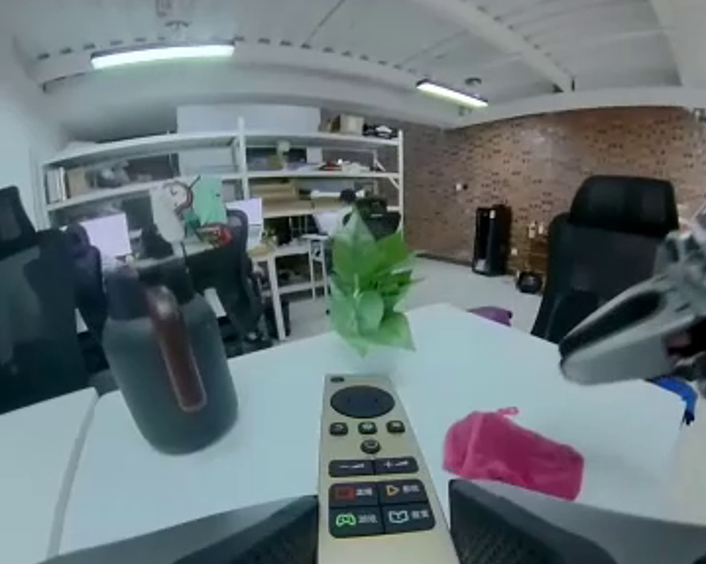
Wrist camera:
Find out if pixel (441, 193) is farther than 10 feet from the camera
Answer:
yep
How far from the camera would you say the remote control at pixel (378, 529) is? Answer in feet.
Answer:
0.2 feet
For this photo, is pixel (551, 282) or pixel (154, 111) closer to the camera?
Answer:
pixel (551, 282)
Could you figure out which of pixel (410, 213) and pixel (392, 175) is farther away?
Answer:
pixel (410, 213)
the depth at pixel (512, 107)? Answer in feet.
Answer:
13.4 feet
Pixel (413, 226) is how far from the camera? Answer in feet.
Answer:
19.8 feet
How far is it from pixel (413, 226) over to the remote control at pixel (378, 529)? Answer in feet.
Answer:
20.4 feet
